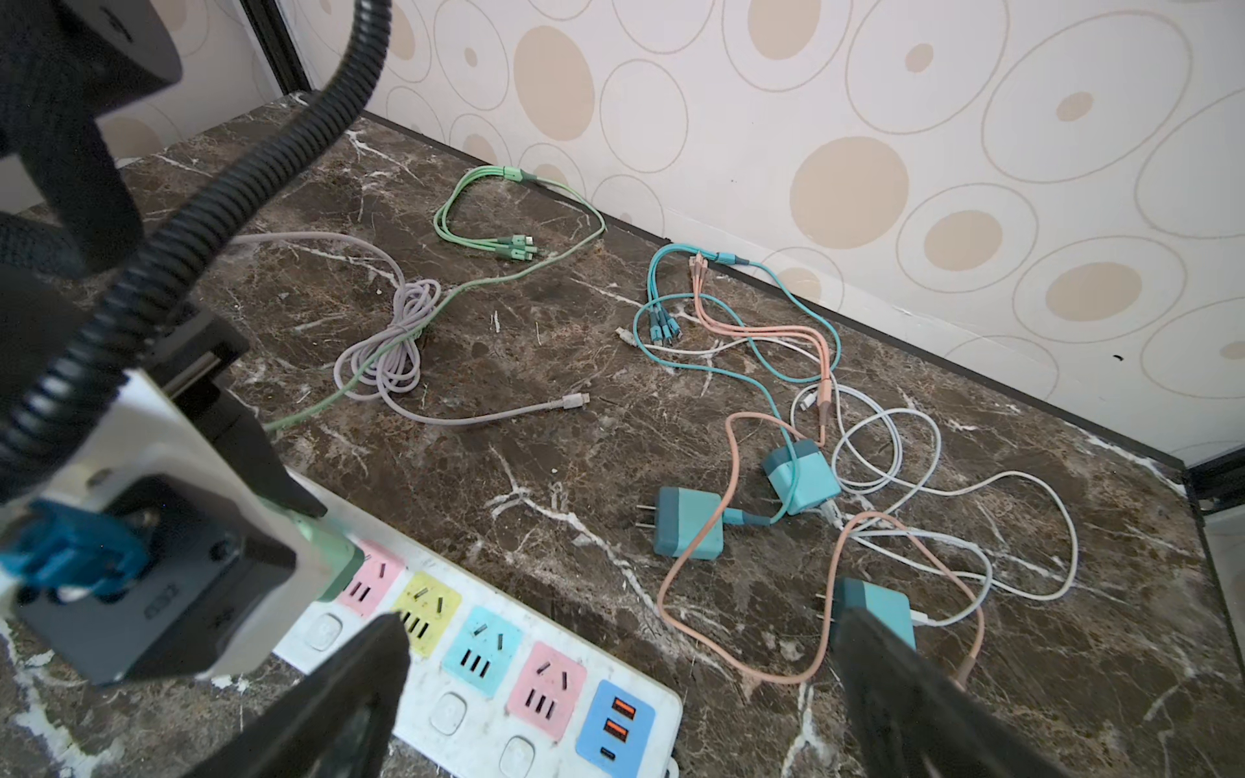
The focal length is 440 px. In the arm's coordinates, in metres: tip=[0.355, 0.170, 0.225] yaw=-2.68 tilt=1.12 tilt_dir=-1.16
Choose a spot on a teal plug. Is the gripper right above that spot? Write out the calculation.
Teal plug: pixel (819, 484)
Where the gripper would land: (586, 695)
Error right in the image ≈ 0.172 m
Error up in the image ≈ 0.124 m
Image right, in the arm's axes = (cos(yaw), sin(yaw)) = (cos(-2.68), sin(-2.68)) = (-0.895, -0.445)
Image up, in the arm's axes = (-sin(yaw), cos(yaw)) = (0.445, -0.895)
Move = error right × image right + error up × image up = 0.172 × (-0.895, -0.445) + 0.124 × (0.445, -0.895) = (-0.099, -0.188) m
New position = tip + move = (0.355, 0.170) + (-0.099, -0.188) = (0.256, -0.018) m
Length of the move = √((-0.099)² + (-0.188)²) = 0.212 m
Lined up (within 0.02 m)? 0.212 ≥ 0.02, so no
